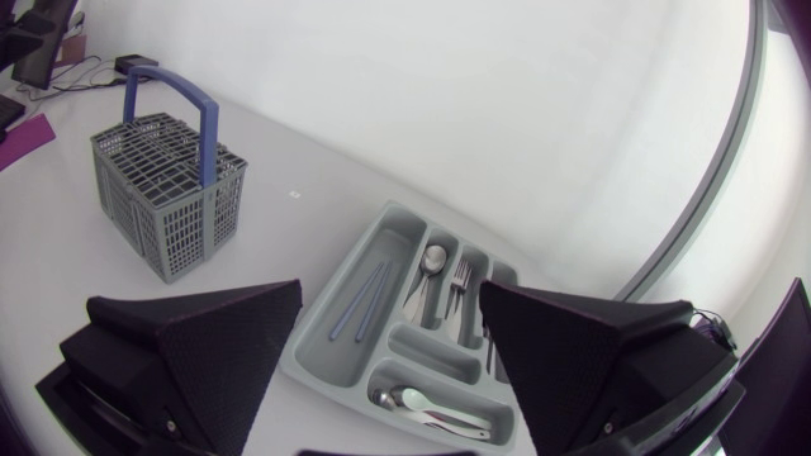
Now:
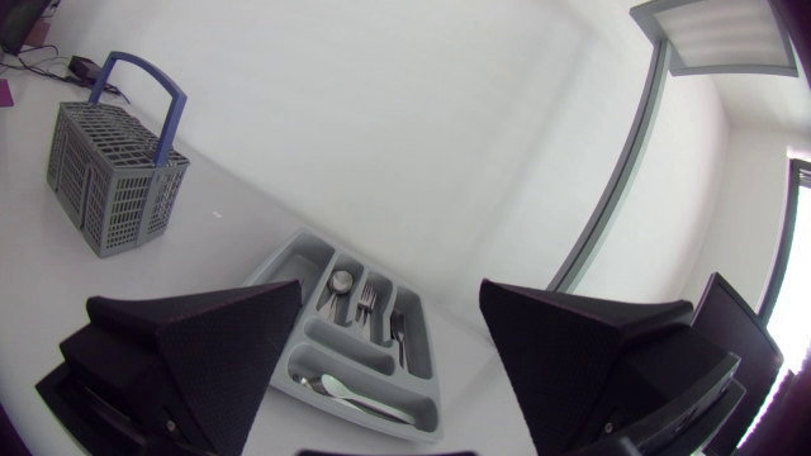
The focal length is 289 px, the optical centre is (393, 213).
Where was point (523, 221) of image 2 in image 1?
[630, 180]
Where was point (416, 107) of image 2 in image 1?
[509, 50]
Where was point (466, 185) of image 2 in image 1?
[571, 139]
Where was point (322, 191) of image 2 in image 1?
[413, 149]
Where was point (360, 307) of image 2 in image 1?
[453, 288]
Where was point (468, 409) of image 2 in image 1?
hidden
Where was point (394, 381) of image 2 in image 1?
[476, 391]
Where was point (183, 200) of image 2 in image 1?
[257, 186]
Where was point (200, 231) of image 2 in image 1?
[278, 220]
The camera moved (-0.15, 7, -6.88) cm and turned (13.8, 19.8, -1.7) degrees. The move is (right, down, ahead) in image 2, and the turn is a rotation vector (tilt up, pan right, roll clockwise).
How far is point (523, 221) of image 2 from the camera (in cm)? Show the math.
In image 1: (630, 180)
Lens distortion: too large to triangulate
Depth ≈ 85.1 cm
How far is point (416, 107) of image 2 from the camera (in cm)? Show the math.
In image 1: (509, 50)
Lens distortion: too large to triangulate
Depth ≈ 75.8 cm
